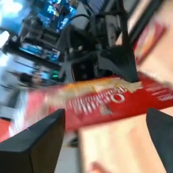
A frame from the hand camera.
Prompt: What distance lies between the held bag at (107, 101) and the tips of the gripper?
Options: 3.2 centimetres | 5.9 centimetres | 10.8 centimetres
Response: 5.9 centimetres

